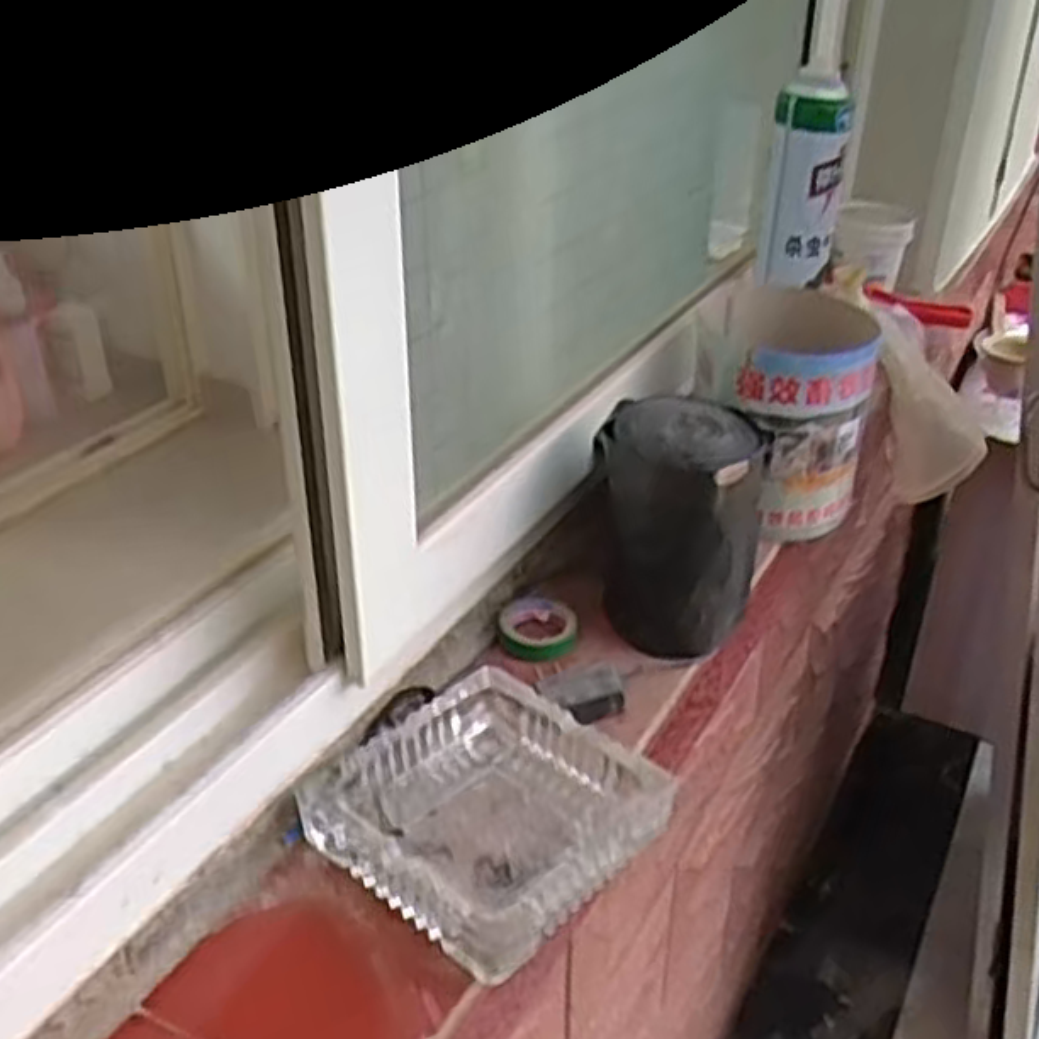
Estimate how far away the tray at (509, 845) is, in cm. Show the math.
Edge pixels: (384, 731), (592, 898)
Real size ≈ 14.1 cm
Apparent size = sqrt((592 - 384)^2 + (898 - 731)^2) = 267 px
Focal length ≈ 1120 px
Distance from the camera = focal length * real size / apparent size = 1120 * 14.1 / 267 = 59.1 cm
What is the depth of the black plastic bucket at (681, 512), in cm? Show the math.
Edge pixels: (681, 394), (681, 661)
Real size ≈ 17.7 cm
Apparent size = 661 - 394 = 267 px
Distance from the camera = focal length * real size / apparent size = 1120 * 17.7 / 267 = 74.2 cm
